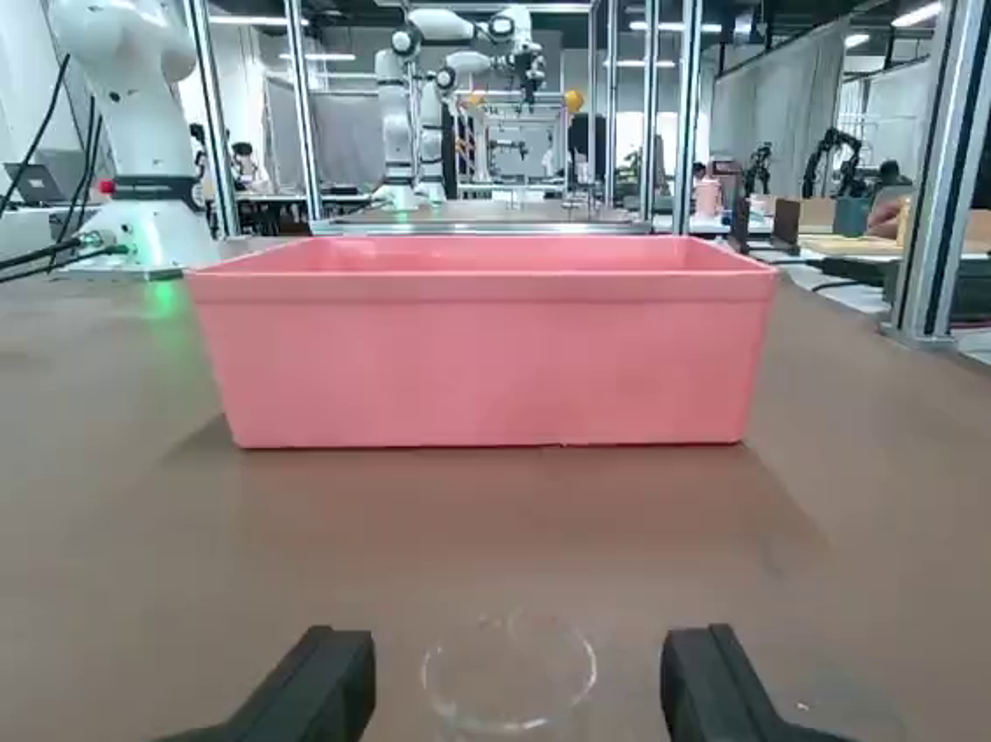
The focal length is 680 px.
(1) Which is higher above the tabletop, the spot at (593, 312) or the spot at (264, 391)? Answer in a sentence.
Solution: Of the spot at (593, 312) and the spot at (264, 391), the spot at (593, 312) is higher.
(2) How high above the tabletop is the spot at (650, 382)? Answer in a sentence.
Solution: Relative to the tabletop, the height of the spot at (650, 382) is 40 millimeters.
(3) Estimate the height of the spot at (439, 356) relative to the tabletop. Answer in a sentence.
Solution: The spot at (439, 356) is 56 millimeters above the tabletop.
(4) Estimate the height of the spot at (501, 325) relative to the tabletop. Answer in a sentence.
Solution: Relative to the tabletop, the height of the spot at (501, 325) is 73 millimeters.
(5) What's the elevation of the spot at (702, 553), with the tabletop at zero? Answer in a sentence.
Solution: The spot at (702, 553) is 0 millimeters above the tabletop.
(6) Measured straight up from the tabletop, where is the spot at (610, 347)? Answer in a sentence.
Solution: The spot at (610, 347) is 61 millimeters above the tabletop.
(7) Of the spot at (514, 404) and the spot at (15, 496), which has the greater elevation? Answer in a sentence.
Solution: The one that's higher is the spot at (514, 404).
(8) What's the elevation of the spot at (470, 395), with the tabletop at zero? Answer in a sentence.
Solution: Measured up from the tabletop, the spot at (470, 395) is at 33 millimeters.
